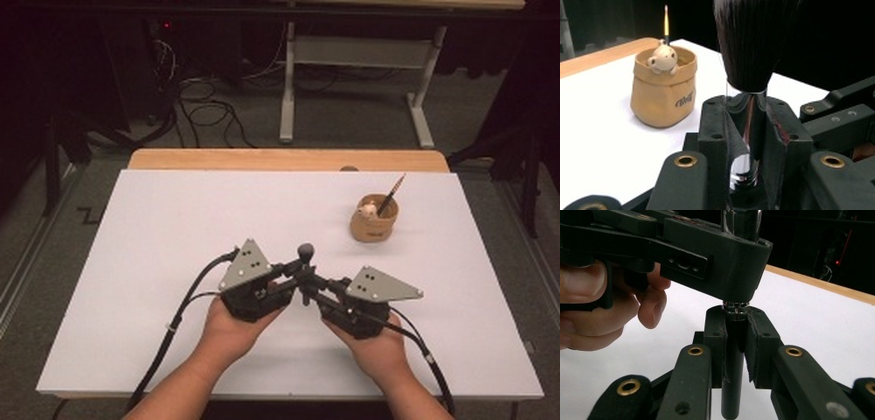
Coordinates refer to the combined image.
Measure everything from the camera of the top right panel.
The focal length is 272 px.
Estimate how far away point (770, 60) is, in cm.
8.2
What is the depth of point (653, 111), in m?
0.313
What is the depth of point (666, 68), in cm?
28.2
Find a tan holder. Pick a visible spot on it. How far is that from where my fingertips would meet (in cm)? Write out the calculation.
Where the fingertips would meet: at (741, 122), depth ≈ 11.2 cm
Tan holder: at (664, 90), depth ≈ 30.0 cm
Forward = object depth − fingertip depth = 30.0 − 11.2 = 18.8 cm
Right of the fingertips ≈ -6.7 cm
Down from the fingertips ≈ -2.4 cm
Total distance = √(forward² + right² + down²) = √(18.8² + (-6.7)² + (-2.4)²) = 20.1 cm
